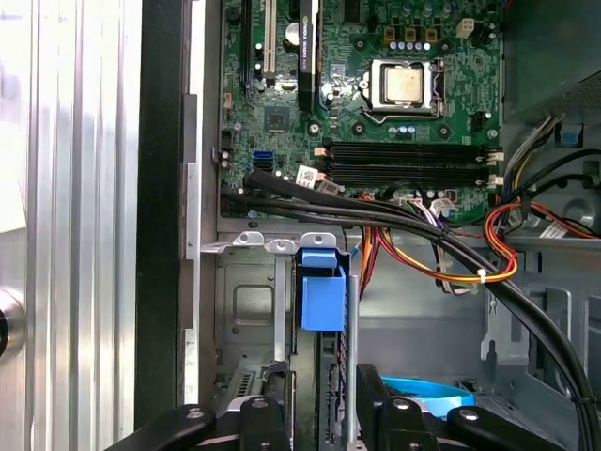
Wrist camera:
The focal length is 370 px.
In this image, the depth of the disk at (325, 303) is roughly 0.181 meters.
The distance between the lens and the metal drive cage at (245, 310) is 0.333 meters.
Measured from the camera, the closer of point (285, 204) and point (278, 145) is point (285, 204).
The 3D distance between point (331, 164) and point (278, 145) comes to 0.049 meters.
In this image, the depth of point (39, 88) is roughly 0.335 meters.
Point (331, 164) is farther from the camera than point (311, 183) by 0.064 meters.
